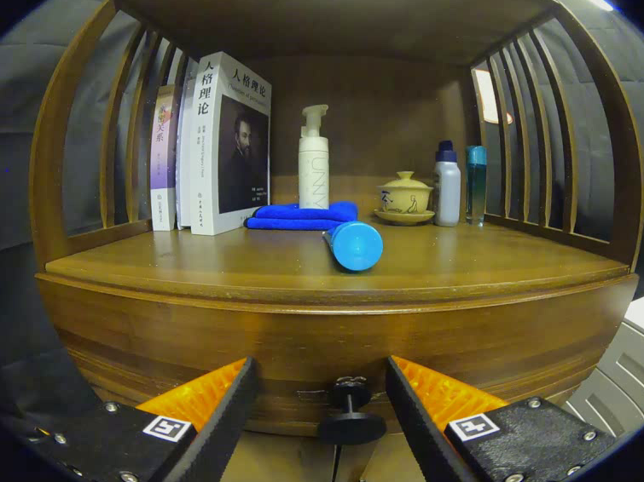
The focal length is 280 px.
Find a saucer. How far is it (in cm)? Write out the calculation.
Pixel: (404, 219)
Opposite edges: (379, 217), (432, 217)
Size in the image = 432 - 379 = 53 px
Real size ~ 7.5 cm
Depth = focal length * real size / size in the image = 280 * 7.5 / 53 = 39.6 cm
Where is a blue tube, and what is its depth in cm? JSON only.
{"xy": [355, 244], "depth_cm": 16.6}
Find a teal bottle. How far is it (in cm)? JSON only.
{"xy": [476, 178], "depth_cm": 38.1}
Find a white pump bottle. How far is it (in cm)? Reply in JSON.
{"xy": [313, 161], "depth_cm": 37.1}
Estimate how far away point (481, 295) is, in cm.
14.0
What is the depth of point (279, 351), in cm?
14.0
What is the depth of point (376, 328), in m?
0.136
